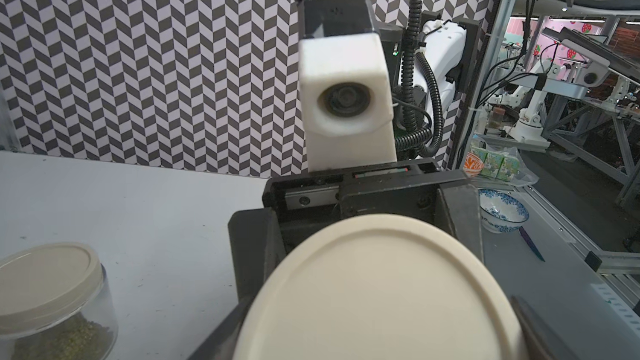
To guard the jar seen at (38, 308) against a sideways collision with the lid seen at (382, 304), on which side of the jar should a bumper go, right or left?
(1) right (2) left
1

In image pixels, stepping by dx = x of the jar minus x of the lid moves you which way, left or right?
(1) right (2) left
2

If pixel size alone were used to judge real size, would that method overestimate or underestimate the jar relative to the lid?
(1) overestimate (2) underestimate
2

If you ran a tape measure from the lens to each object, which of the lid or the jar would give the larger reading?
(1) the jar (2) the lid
1

